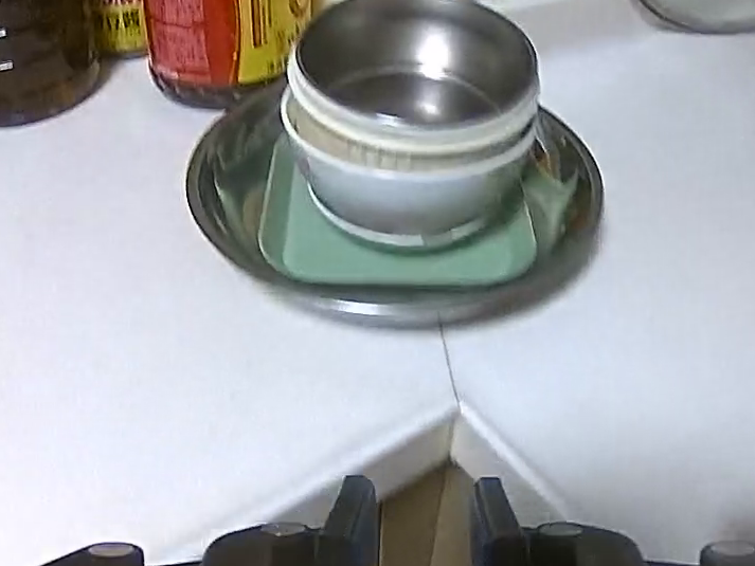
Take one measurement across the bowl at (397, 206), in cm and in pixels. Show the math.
Physical size ≈ 10.2 cm
Edge pixels: (302, 170), (514, 188)
Size in pixels = √((514 − 302)² + (188 − 170)²) = 213 px
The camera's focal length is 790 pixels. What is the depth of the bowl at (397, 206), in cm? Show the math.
Depth = focal length × physical size ÷ size in pixels = 790 × 10.2 ÷ 213 = 37.8 cm
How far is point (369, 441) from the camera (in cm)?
32.5
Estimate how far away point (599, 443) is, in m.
0.33
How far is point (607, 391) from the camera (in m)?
0.35
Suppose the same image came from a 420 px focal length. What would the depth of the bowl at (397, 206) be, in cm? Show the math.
Depth = focal length × physical size ÷ size in pixels = 420 × 10.2 ÷ 213 = 20.1 cm
